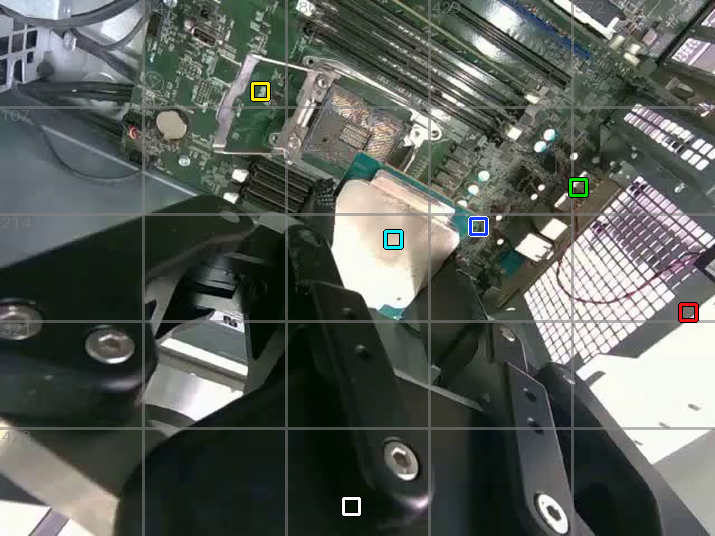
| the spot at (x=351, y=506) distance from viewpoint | 6.0 centimeters. |
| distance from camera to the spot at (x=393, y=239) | 14.7 centimeters. |
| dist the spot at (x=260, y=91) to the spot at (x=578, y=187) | 22.5 centimeters. |
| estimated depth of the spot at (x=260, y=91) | 28.8 centimeters. |
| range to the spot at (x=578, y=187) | 30.5 centimeters. |
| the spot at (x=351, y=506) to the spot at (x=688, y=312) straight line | 22.0 centimeters. |
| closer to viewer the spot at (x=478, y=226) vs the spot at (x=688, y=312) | The spot at (x=688, y=312). |
